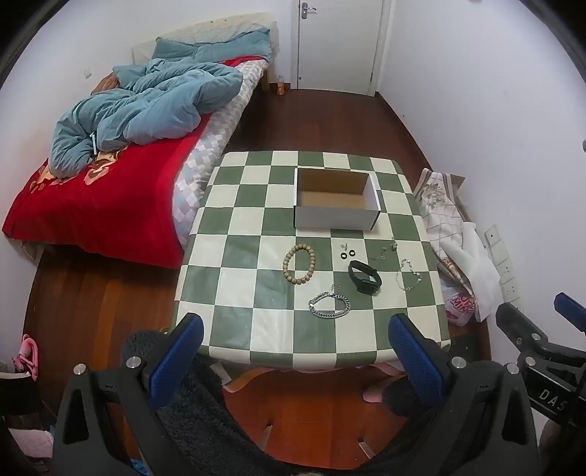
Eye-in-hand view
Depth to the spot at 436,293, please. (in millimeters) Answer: 417 mm
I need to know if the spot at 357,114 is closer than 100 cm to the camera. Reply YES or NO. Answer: NO
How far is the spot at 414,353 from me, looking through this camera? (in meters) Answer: 0.080 m
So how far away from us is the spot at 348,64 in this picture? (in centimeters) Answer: 169.9 cm
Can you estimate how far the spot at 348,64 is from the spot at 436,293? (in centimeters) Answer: 239.5 cm
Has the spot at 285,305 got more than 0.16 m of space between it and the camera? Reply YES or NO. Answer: YES
